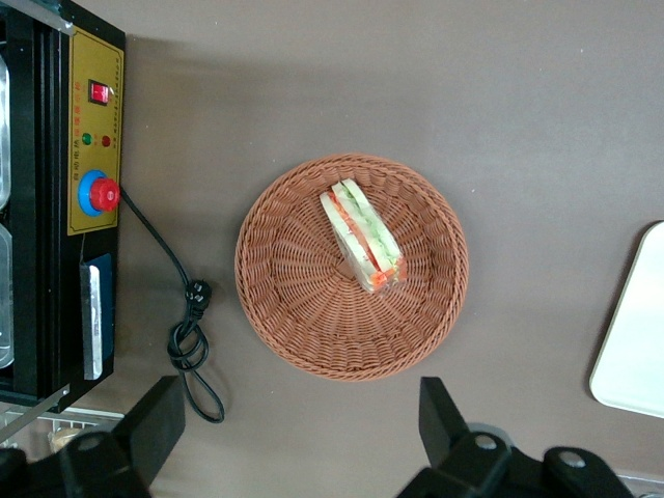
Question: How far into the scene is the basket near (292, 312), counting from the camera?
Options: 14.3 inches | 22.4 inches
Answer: 22.4 inches

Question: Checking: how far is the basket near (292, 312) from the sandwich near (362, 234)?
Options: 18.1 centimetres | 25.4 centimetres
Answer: 18.1 centimetres

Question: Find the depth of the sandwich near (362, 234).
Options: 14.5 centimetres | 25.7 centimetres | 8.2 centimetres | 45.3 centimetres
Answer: 45.3 centimetres

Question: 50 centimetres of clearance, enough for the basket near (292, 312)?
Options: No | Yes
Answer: Yes

